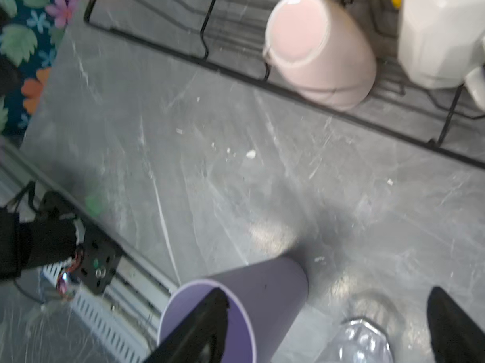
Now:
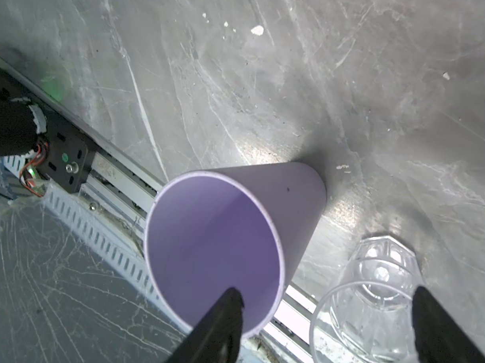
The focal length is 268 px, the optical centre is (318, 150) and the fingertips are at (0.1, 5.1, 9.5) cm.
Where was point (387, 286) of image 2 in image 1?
out of view
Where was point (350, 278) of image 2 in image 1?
[328, 359]
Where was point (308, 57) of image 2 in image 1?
[288, 172]
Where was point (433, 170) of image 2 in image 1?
[390, 257]
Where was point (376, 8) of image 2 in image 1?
[334, 135]
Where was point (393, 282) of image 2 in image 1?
out of view
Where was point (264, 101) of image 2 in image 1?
[256, 207]
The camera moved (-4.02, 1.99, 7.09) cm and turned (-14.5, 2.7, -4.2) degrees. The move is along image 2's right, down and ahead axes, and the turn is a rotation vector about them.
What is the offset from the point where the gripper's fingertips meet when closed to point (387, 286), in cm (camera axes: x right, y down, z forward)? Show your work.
Same point in image 1: out of view, so can't triangulate
Depth: about 22.2 cm
Right of the camera: about 5.8 cm
Down from the camera: about 10.6 cm
Offset = (right, down, depth) - fingertips = (5.8, 10.6, 22.2) - (0.1, 5.1, 9.5) = (5.7, 5.5, 12.7) cm
Is that point where the fingertips would close? no
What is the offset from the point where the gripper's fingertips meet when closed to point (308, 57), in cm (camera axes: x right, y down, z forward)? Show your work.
Same point in image 1: (288, 172)
Lens distortion: small, but non-square pixels can throw off triangulation
Depth: about 24.5 cm
Right of the camera: about -0.9 cm
Down from the camera: about -8.0 cm
Offset = (right, down, depth) - fingertips = (-0.9, -8.0, 24.5) - (0.1, 5.1, 9.5) = (-1.0, -13.1, 15.0) cm
Is that point where the fingertips would close? no
